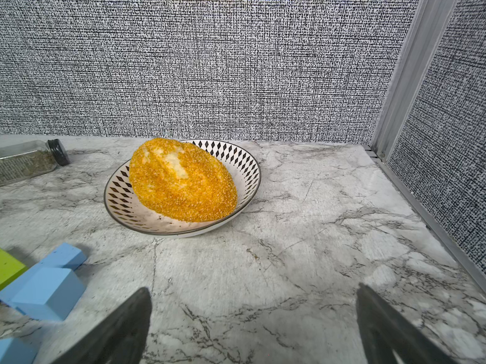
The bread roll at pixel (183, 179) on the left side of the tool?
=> yes
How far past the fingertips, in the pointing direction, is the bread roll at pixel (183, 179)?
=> 15.3 cm.
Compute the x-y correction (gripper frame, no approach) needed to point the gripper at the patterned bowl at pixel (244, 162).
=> The gripper should go 1.9 cm to the left and 3.7 cm down.
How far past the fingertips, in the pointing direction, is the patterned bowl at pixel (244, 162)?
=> 25.0 cm ahead.
